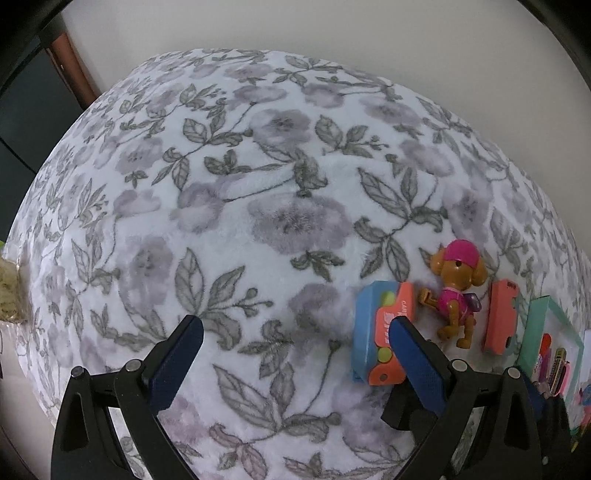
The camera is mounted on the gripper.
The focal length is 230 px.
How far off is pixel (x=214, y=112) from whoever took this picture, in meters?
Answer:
0.215 meters
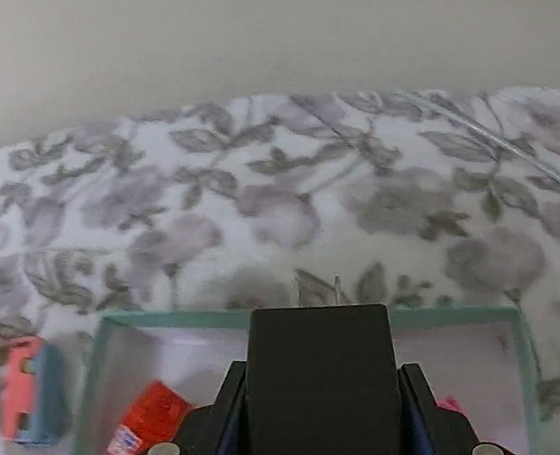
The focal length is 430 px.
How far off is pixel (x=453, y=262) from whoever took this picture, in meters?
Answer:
0.241 meters
